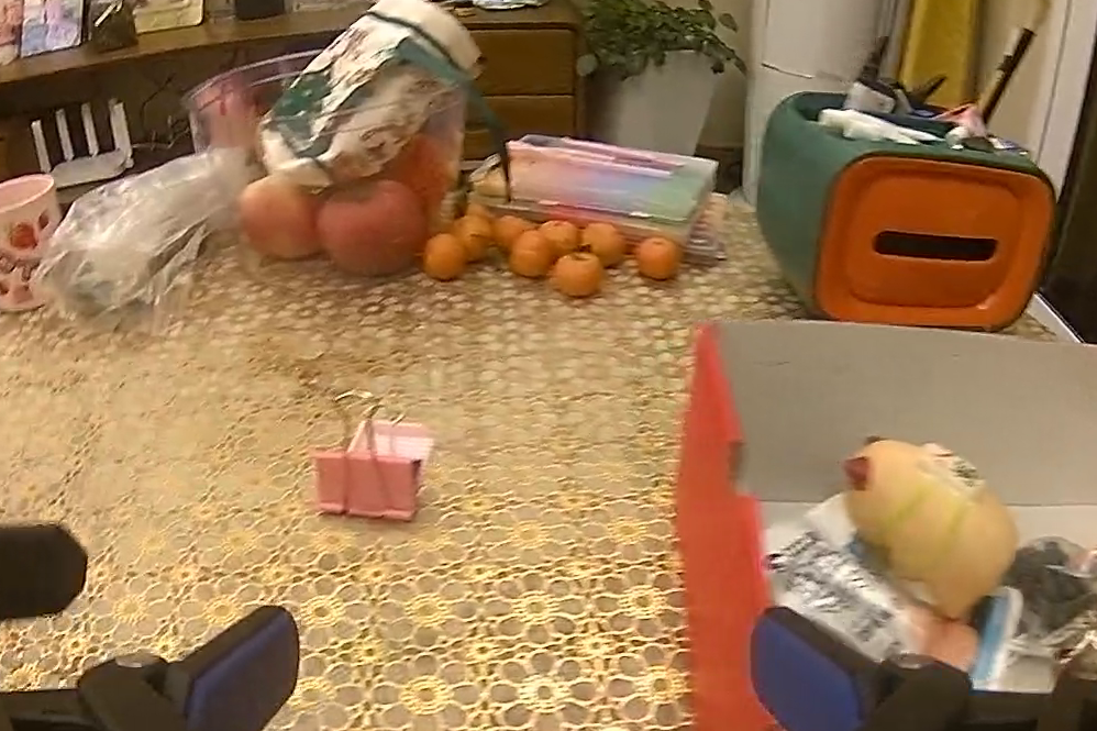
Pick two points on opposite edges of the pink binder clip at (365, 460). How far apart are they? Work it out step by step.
Actual size ≈ 5.6 cm
Opposite edges: (312, 455), (424, 466)
Size in the image = √((424 - 312)² + (466 - 455)²) = 113 px
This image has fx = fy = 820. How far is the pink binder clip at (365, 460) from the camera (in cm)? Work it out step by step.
Depth = focal length · actual size / size in the image = 820 · 5.6 / 113 = 40.6 cm
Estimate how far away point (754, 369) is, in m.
0.360
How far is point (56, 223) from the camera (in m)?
0.579
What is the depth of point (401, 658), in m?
0.336
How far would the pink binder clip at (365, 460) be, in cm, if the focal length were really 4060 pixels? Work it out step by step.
Depth = focal length · actual size / size in the image = 4060 · 5.6 / 113 = 201.2 cm
